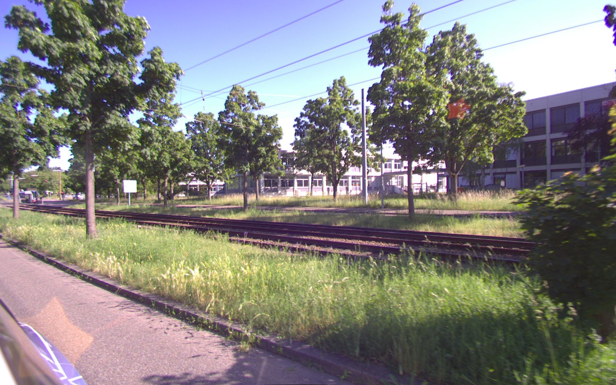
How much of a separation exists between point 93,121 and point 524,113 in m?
26.1

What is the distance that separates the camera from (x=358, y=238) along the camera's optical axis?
11392 millimetres

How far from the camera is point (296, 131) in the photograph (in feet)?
103

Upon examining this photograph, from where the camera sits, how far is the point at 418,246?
30.9ft

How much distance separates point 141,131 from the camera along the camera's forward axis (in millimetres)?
10398

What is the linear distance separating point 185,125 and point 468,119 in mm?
39044

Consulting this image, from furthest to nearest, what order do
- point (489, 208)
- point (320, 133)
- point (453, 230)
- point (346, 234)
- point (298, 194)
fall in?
point (298, 194)
point (320, 133)
point (489, 208)
point (346, 234)
point (453, 230)

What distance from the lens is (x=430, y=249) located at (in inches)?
353

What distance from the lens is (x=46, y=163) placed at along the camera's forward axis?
19.7 metres

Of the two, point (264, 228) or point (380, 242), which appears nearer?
point (380, 242)

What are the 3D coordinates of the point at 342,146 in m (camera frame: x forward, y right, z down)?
(35.69, 4.42, -4.90)

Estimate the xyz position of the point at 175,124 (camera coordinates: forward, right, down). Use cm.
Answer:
(3156, -1262, -638)

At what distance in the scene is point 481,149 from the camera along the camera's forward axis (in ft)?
93.4

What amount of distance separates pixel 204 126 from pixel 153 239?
139 ft

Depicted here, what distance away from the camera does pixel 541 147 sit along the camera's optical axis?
4314cm

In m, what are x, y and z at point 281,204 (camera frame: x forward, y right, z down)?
(36.82, -2.49, 1.46)

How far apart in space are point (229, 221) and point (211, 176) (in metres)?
32.7

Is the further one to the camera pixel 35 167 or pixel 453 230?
pixel 35 167

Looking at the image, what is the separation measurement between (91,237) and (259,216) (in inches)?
431

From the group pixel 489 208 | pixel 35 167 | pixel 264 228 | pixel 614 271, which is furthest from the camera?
pixel 489 208

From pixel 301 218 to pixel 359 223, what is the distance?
152 inches

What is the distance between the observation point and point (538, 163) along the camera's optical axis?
142 ft

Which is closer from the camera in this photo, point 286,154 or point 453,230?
point 453,230
